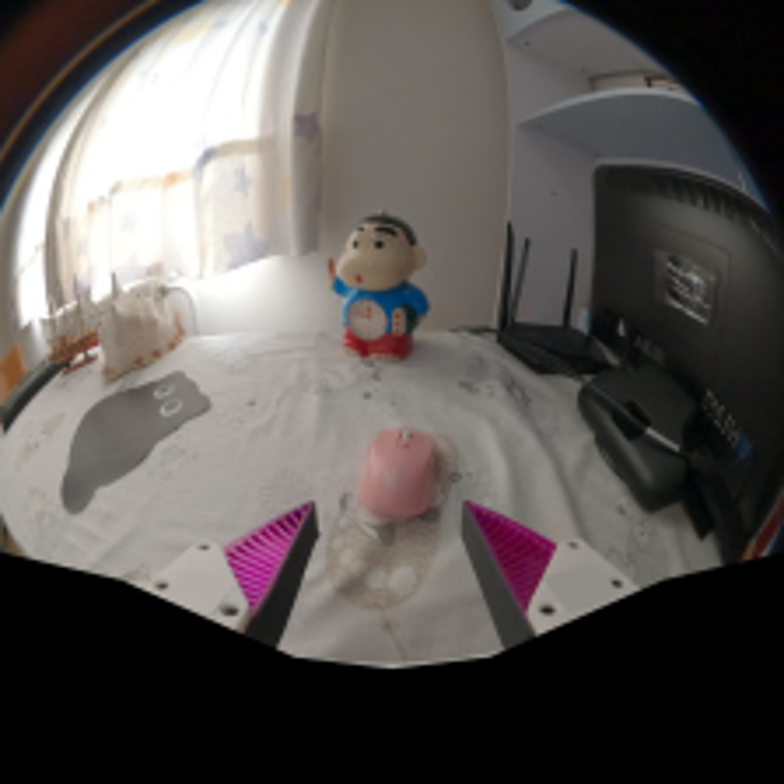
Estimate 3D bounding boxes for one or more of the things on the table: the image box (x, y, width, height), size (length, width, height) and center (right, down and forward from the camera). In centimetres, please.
1. pink computer mouse: [360, 427, 78, 95]; [8.2, 6.2, 3.4]; [0.8, 7.4, 26.6] cm

